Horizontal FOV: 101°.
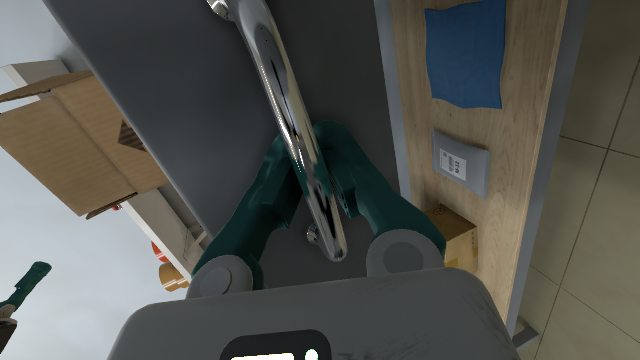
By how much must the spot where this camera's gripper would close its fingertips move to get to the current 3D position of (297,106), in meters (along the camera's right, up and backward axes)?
(-0.004, 0.006, 0.038)

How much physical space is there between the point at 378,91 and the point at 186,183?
4.20 inches

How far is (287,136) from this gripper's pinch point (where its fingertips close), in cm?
3.5

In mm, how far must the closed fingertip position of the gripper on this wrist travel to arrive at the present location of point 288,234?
65

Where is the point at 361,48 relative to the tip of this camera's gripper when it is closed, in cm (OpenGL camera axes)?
(2.3, 4.5, -0.4)

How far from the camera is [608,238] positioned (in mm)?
773

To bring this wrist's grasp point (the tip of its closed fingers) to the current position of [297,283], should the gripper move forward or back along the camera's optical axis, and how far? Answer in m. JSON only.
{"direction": "forward", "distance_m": 0.059}

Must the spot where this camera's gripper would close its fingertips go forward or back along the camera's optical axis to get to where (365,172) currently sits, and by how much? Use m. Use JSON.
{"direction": "back", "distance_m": 0.032}

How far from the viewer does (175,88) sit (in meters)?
0.108

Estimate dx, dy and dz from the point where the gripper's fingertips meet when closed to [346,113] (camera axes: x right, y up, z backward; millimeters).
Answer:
(17, 18, -16)

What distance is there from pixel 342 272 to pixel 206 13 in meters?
0.170

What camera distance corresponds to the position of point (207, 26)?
0.335 feet

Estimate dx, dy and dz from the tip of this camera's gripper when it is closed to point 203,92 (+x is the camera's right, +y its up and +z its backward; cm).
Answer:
(-4.6, 2.0, 1.0)

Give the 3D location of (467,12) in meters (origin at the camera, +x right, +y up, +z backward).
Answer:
(0.347, 0.394, -0.620)

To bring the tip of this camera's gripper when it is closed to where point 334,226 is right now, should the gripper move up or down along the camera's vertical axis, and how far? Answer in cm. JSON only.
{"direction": "down", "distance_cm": 3.7}

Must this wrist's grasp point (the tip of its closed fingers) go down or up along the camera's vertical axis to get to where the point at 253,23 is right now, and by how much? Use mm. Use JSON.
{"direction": "up", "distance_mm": 27}

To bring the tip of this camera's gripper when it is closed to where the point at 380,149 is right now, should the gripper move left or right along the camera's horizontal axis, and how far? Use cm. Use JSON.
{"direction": "right", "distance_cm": 3.8}

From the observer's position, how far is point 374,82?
13.5 cm

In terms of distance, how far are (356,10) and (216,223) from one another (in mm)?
124

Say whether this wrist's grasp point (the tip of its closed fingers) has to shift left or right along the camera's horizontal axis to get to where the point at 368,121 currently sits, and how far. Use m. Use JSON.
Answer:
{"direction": "right", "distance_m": 0.029}
